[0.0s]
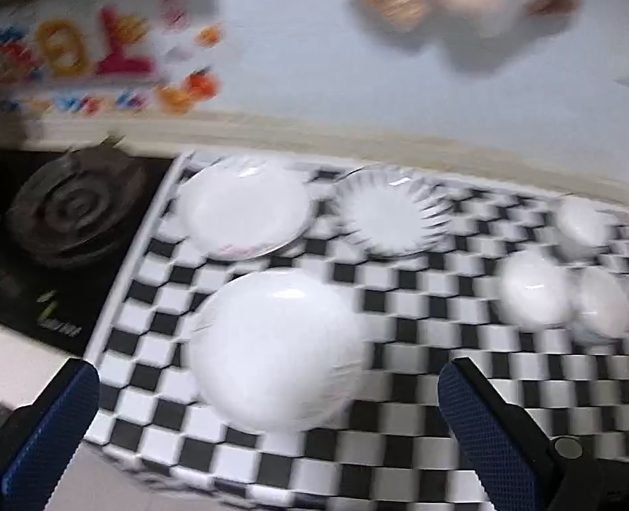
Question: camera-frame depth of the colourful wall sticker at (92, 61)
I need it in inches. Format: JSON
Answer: {"estimate_in": 23.6}

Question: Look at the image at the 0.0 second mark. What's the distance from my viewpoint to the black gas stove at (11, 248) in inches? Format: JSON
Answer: {"estimate_in": 22.0}

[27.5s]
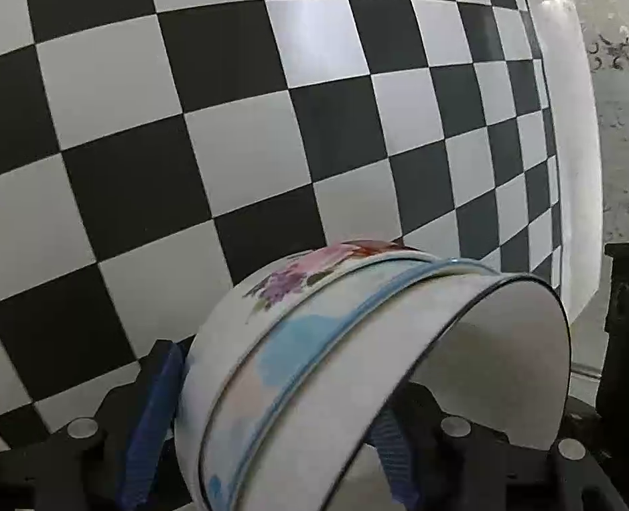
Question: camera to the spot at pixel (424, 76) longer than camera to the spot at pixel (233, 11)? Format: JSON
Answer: {"estimate": true}

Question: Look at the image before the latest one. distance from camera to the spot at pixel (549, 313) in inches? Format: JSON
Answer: {"estimate_in": 19.7}

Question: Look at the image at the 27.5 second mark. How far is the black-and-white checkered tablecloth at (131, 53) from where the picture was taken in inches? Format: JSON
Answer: {"estimate_in": 4.4}

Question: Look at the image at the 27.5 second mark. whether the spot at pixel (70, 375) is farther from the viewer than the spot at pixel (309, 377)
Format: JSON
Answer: {"estimate": true}

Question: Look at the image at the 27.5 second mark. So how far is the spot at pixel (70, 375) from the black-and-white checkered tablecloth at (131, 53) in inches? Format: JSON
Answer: {"estimate_in": 4.3}

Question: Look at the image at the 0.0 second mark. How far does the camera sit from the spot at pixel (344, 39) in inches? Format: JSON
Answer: {"estimate_in": 21.2}

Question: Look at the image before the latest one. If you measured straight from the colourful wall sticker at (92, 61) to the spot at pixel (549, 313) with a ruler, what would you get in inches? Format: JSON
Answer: {"estimate_in": 33.2}

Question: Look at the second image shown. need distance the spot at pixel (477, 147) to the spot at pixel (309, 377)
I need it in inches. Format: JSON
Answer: {"estimate_in": 7.4}

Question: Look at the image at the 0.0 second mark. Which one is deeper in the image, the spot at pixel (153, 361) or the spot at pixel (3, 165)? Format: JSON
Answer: {"estimate": "spot at pixel (3, 165)"}

